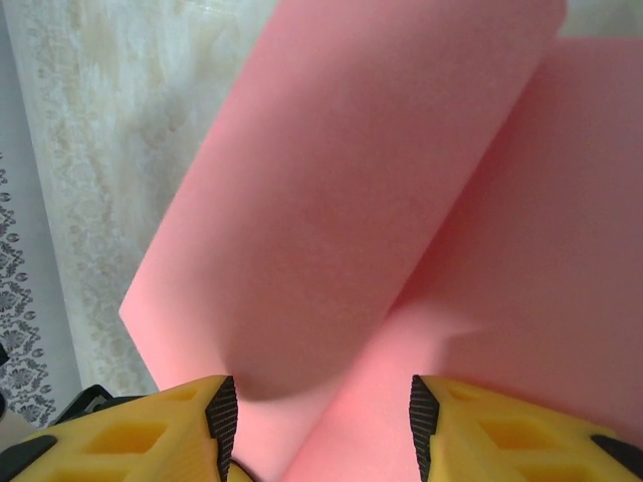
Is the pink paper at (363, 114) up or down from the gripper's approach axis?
Move the gripper up.

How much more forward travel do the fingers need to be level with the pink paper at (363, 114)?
0.2 in or so.

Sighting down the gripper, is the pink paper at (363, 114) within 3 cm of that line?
no

